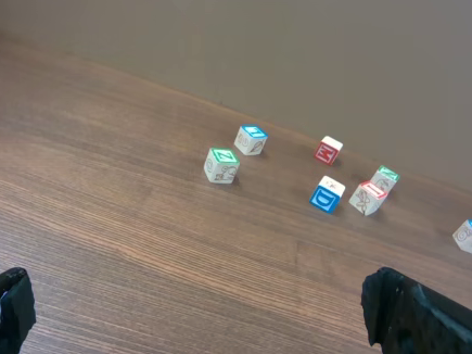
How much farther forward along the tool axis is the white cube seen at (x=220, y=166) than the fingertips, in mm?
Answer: 299
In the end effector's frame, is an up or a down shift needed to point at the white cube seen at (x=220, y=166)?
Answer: down
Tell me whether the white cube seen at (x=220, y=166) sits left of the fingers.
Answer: No.
